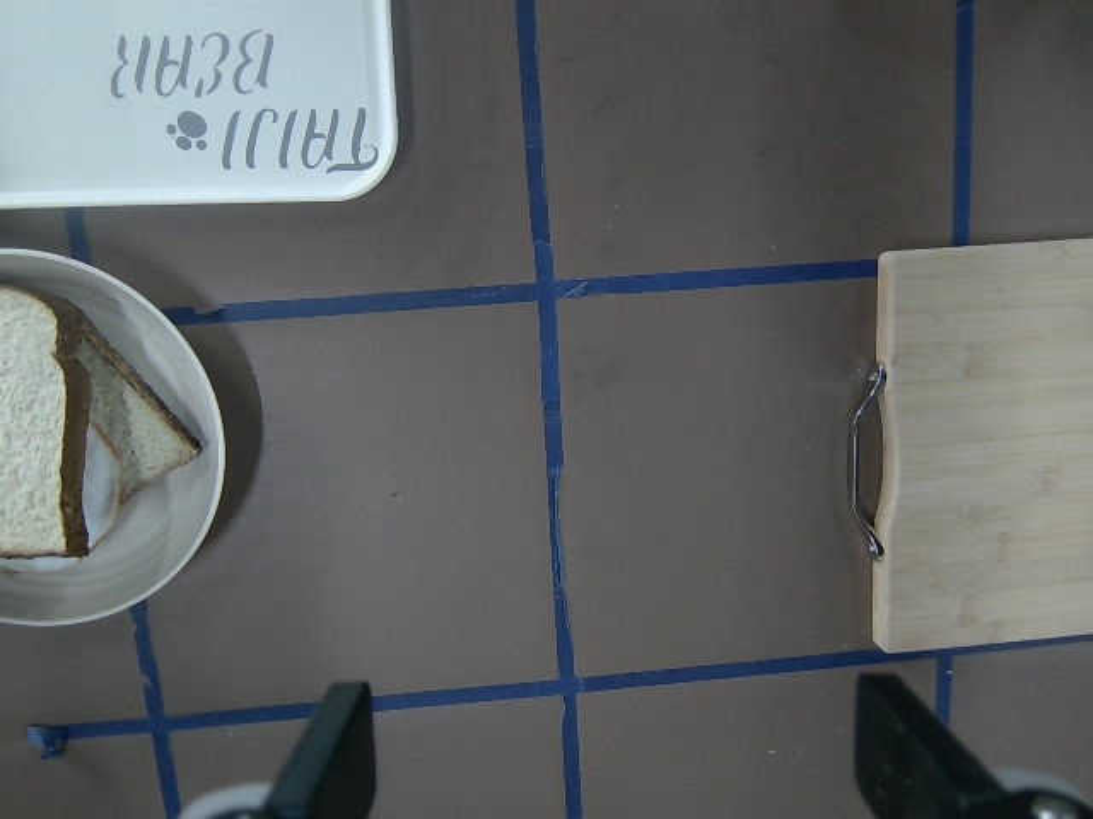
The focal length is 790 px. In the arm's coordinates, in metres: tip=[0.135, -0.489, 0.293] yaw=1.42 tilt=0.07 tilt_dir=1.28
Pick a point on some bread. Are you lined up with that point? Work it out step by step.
Bread: at (43, 379)
Going straight down, the gripper lands at: (538, 450)
Error right in the picture ≈ -0.246 m
Error up in the picture ≈ 0.051 m
Picture right, in the arm's axes = (cos(yaw), sin(yaw)) = (cos(1.42), sin(1.42)) = (0.150, 0.989)
Picture up, in the arm's axes = (-sin(yaw), cos(yaw)) = (-0.989, 0.150)
Move = error right · picture right + error up · picture up = -0.246 · (0.150, 0.989) + 0.051 · (-0.989, 0.150) = (-0.087, -0.236) m
Goal = tip + move = (0.135, -0.489) + (-0.087, -0.236) = (0.048, -0.725) m
Distance to move = √((-0.087)² + (-0.236)²) = 0.252 m
Lined up (within 0.02 m)? 0.252 ≥ 0.02, so no
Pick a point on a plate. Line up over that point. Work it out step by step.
Plate: at (161, 528)
Going straight down, the gripper lands at: (538, 450)
Error right in the picture ≈ -0.209 m
Error up in the picture ≈ -0.035 m
Picture right, in the arm's axes = (cos(yaw), sin(yaw)) = (cos(1.42), sin(1.42)) = (0.150, 0.989)
Picture up, in the arm's axes = (-sin(yaw), cos(yaw)) = (-0.989, 0.150)
Move = error right · picture right + error up · picture up = -0.209 · (0.150, 0.989) + (-0.035) · (-0.989, 0.150) = (0.003, -0.212) m
Goal = tip + move = (0.135, -0.489) + (0.003, -0.212) = (0.138, -0.701) m
Distance to move = √(0.003² + (-0.212)²) = 0.212 m
Lined up before moving (within 0.02 m)? 0.212 ≥ 0.02, so no
